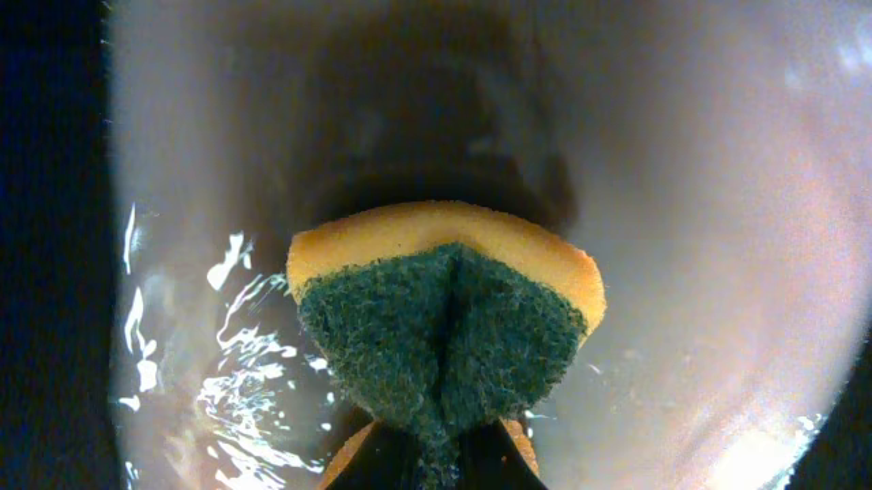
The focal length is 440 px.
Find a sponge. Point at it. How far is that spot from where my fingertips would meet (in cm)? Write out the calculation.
Where the fingertips would meet: at (435, 402), depth: about 9.5 cm
Sponge: at (450, 298), depth: about 7.3 cm
Ahead = object depth - fingertip depth = 7.3 - 9.5 = -2.2 cm
Right of the fingertips: about 0.3 cm
Down from the fingertips: about -2.5 cm
Total distance = sqrt(ahead^2 + right^2 + down^2) = sqrt((-2.2)^2 + 0.3^2 + (-2.5)^2) = 3.3 cm
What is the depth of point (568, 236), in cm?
9.4
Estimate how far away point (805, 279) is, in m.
0.102
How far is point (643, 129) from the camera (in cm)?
8.8
